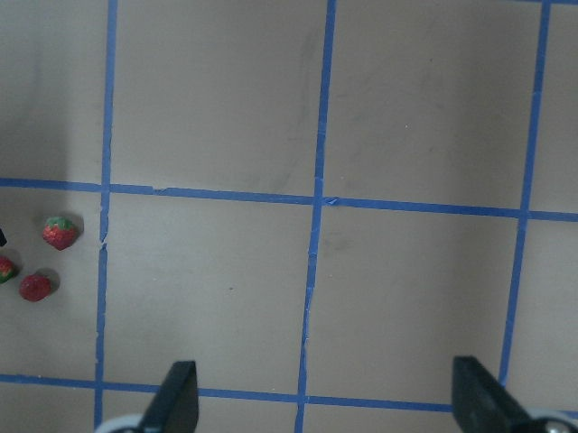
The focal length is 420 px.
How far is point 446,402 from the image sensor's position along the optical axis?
49.3 cm

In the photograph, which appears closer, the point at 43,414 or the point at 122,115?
the point at 122,115

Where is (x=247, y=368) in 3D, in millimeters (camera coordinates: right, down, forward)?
(-50, 177, 493)

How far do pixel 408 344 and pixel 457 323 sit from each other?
0.200ft

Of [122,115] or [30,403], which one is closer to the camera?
[122,115]

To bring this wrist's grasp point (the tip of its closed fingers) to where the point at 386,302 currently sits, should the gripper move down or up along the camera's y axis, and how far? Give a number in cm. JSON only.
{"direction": "down", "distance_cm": 4.0}

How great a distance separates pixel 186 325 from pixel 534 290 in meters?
0.404

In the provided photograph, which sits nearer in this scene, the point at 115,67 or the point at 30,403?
the point at 115,67

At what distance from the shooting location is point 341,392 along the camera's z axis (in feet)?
1.621

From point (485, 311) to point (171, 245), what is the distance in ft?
1.214

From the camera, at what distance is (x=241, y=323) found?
1.602 ft

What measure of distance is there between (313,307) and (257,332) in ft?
0.236

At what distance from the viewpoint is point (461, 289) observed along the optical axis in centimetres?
48.2

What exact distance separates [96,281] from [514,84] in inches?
20.56

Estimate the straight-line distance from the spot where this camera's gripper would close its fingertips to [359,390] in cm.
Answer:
37.0

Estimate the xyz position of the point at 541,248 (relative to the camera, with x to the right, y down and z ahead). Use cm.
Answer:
(28.6, 3.5, 47.6)

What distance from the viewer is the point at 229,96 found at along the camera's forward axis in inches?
18.34

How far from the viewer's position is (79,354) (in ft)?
1.619

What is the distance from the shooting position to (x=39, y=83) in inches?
18.39

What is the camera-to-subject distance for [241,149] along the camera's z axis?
47.1 centimetres

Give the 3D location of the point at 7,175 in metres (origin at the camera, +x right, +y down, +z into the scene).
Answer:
(-0.323, -0.049, 0.477)

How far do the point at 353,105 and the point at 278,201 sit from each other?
135mm

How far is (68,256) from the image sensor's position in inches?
19.06

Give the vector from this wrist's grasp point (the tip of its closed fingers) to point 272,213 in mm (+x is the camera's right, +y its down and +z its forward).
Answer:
(-33, -63, 316)

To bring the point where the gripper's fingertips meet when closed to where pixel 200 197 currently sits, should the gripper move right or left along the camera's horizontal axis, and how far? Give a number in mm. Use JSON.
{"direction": "left", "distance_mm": 115}
